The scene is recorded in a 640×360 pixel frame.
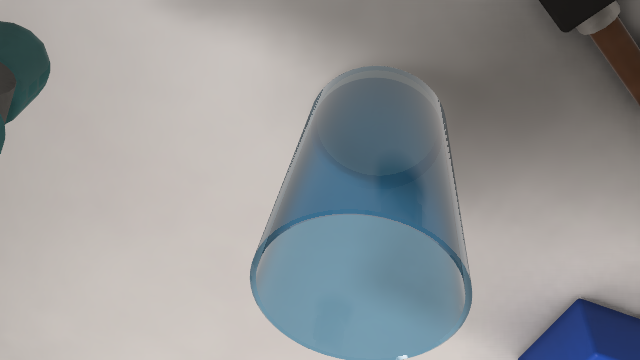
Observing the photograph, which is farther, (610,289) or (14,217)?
(14,217)

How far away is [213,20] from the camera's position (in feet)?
0.698

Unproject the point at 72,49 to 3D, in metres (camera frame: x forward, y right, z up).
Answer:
(0.230, -0.106, 0.056)

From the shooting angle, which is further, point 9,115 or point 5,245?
point 5,245

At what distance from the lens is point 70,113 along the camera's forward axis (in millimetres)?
250

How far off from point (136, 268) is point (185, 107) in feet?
0.388

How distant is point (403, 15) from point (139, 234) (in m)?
0.183

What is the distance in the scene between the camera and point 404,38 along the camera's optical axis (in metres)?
0.206

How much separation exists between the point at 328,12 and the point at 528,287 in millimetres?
172

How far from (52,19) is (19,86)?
11.1cm

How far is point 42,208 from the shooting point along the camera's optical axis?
0.291 m

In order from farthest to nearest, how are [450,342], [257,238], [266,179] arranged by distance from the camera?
[450,342], [257,238], [266,179]

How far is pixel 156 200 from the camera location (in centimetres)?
27.5

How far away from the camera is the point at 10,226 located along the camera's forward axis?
11.94 inches

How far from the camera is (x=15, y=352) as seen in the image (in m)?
0.383

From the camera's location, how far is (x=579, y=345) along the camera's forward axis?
0.848 feet

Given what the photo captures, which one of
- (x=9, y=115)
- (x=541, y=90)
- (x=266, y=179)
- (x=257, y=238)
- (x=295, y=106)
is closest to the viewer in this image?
(x=9, y=115)

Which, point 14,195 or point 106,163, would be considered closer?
point 106,163

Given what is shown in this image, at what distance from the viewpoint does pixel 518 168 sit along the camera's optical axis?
23.3cm

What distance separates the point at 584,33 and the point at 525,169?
0.068m

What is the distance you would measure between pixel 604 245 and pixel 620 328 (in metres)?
0.046

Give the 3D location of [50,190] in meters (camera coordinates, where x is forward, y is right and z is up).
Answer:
(0.282, -0.142, -0.006)

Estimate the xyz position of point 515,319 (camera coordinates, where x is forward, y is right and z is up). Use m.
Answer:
(0.290, 0.106, -0.075)
